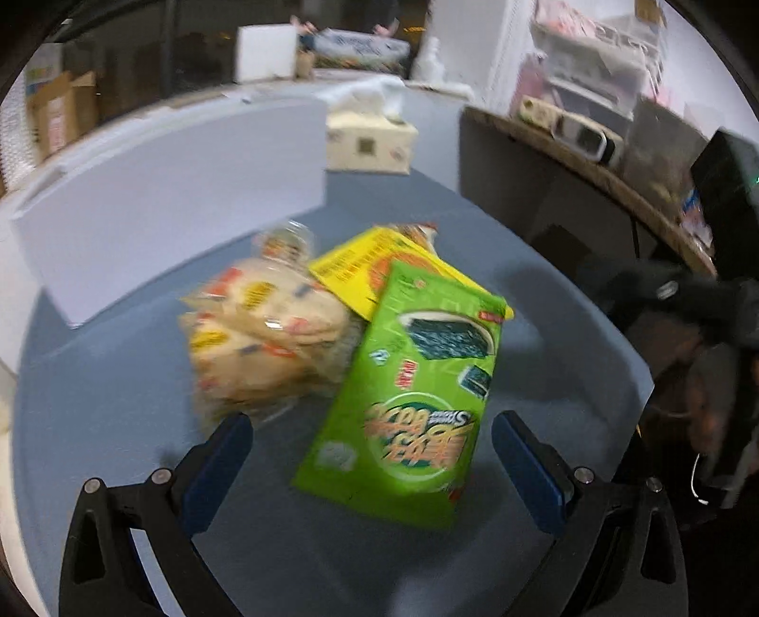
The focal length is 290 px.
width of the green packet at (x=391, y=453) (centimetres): 6.8
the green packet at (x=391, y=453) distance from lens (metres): 0.123
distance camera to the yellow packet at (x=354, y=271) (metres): 0.191
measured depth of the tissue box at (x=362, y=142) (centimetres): 33.4
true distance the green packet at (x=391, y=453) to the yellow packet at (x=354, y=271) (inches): 4.6
